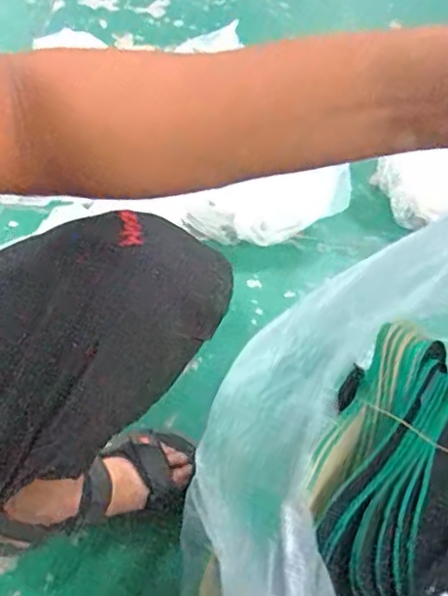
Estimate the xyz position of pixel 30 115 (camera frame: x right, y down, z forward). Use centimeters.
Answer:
(-9.8, -9.2, 30.9)

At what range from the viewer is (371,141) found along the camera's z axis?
0.27m

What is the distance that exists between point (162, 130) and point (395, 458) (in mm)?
432

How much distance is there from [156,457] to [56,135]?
500 millimetres

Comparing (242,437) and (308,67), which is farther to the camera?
(242,437)

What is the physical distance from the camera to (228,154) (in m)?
0.29

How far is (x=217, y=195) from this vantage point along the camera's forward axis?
0.92 meters

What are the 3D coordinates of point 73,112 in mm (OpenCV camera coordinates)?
(-75, -93, 308)

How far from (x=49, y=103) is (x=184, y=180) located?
78 millimetres

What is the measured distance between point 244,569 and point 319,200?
58.7 centimetres

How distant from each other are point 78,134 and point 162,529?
522 mm

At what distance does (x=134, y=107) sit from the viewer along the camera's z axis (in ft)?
0.97

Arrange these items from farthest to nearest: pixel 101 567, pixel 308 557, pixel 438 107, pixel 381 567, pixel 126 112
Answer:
pixel 101 567 > pixel 381 567 > pixel 308 557 > pixel 126 112 > pixel 438 107

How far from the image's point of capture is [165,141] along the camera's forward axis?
299 millimetres

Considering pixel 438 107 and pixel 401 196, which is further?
pixel 401 196

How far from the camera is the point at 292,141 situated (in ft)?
0.91

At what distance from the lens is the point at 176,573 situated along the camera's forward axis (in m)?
0.70

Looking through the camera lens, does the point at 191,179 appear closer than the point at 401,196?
Yes

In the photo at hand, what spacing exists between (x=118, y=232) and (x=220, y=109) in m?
0.13

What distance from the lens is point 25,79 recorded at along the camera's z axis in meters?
0.31

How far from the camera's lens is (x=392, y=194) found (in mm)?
1041

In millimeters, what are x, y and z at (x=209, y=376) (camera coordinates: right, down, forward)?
(-21, 108, 867)

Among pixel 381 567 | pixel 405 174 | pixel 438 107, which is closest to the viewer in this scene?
pixel 438 107
